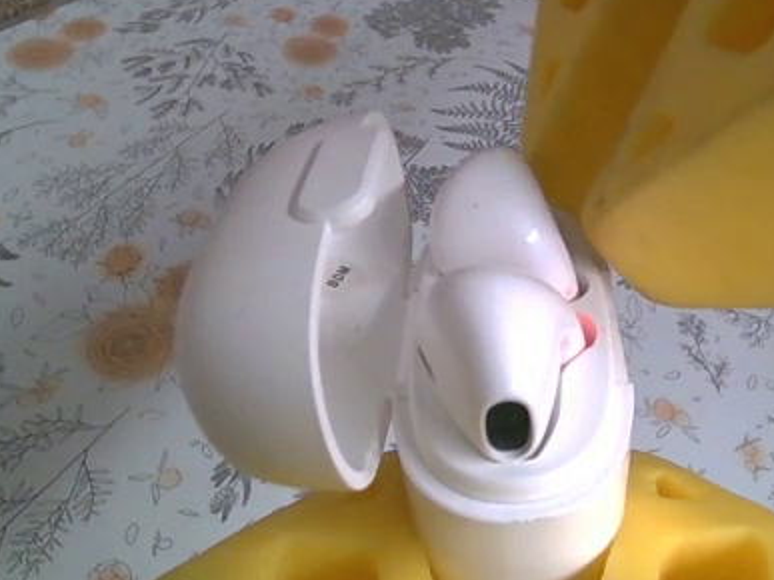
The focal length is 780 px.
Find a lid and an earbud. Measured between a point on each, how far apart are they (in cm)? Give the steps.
Lid: pixel (293, 303), depth ≈ 5.6 cm
Earbud: pixel (499, 337), depth ≈ 6.0 cm
Offset in the image plane ≈ 1.5 cm
Depth offset = 6.0 - 5.6 = 0.4 cm
Straight-line distance = sqrt(offset in the image plane^2 + depth offset^2) = sqrt(1.5^2 + 0.4^2) = 1.6 cm
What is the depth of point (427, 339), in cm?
6.4
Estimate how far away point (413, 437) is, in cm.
6.5
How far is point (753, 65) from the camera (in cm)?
6.0
